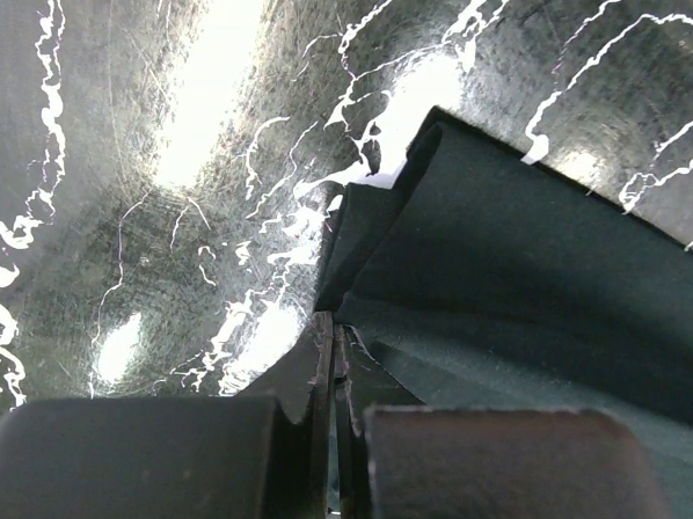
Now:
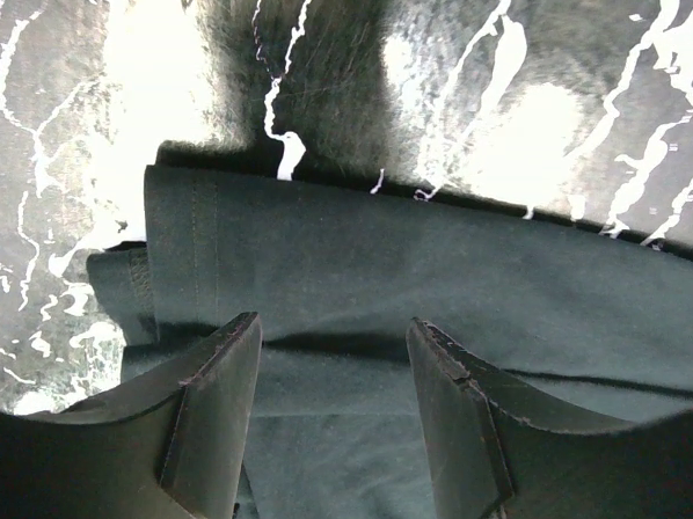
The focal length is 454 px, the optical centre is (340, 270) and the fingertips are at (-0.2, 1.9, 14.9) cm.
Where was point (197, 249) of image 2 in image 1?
[453, 198]
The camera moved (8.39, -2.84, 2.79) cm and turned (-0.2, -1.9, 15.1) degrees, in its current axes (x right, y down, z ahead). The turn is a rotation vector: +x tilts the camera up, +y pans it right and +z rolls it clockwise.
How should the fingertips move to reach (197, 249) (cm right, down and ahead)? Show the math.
In image 1: (453, 198)
Lens distortion: small
Without the rotation = (453, 198) rotated by (0.2, 1.9, -15.1) degrees = (446, 167)
Disparity in x = 446 - 197 = 249 px
Pixels from centre = 446 - 340 = 106 px
Depth = (focal length · move right - pixels from centre · move ahead) / disparity = (454 · 8.39 - 106 · 2.79) / 249 = (3809.06 - 295.74) / 249 = 3513.32 / 249 = 14.1 cm
Right of the camera = (x - centre x) · depth / focal length = (197 - 340) · 14.1 / 454 = -4.4 cm
Down from the camera = (y - centre y) · depth / focal length = (249 - 270) · 14.1 / 454 = -0.7 cm
From the fingertips = (right, down, depth) - fingertips = (-4.4, -0.7, 14.1) - (-0.2, 1.9, 14.9) = (-4.2, -2.6, -0.8) cm
Would closing now pinch that exact spot? no
